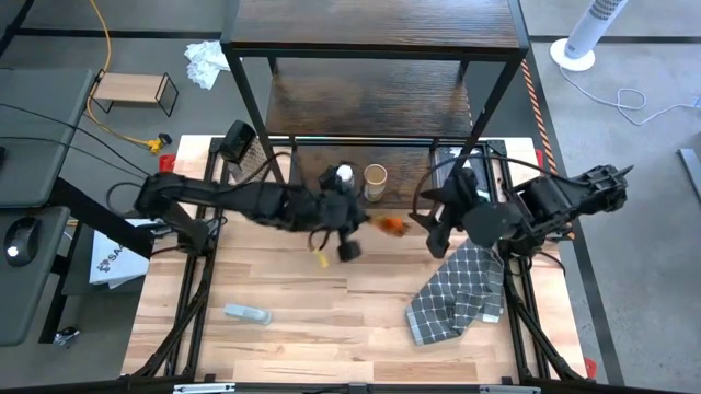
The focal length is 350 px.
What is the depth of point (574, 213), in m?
0.757
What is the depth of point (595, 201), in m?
0.697
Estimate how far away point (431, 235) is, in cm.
60.6
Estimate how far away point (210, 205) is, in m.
0.625
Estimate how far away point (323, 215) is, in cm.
58.1
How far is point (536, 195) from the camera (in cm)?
53.9
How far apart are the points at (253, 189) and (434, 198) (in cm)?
35.1
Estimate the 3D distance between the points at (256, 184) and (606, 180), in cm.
60.9
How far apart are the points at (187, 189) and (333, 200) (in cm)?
26.2
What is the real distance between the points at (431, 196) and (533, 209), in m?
0.201
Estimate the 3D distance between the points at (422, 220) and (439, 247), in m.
0.075
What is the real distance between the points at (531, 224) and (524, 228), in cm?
4.3
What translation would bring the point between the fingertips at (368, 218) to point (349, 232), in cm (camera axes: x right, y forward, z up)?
-4.2, -6.2, -2.6
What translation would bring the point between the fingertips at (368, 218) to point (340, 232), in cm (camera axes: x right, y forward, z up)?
-6.2, -7.4, -2.4
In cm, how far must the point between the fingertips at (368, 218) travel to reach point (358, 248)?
11.4
